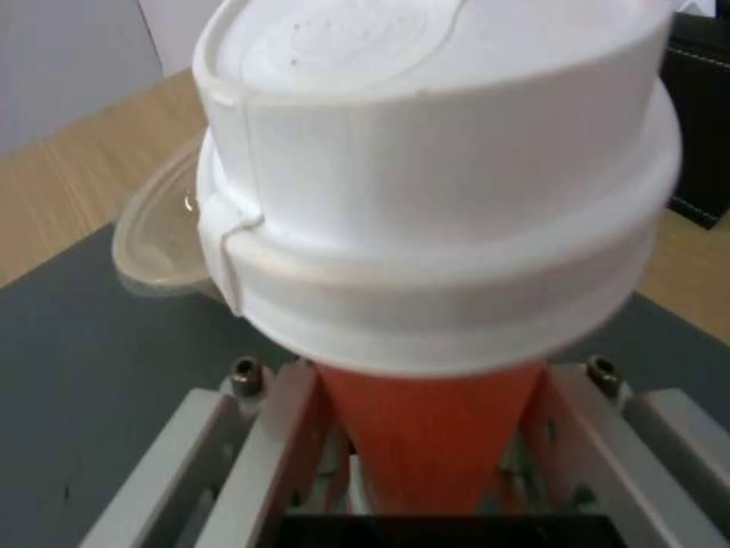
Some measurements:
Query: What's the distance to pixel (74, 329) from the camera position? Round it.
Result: 0.29 m.
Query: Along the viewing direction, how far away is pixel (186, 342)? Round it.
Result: 0.27 m.
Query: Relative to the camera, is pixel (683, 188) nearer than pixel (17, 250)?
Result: Yep.
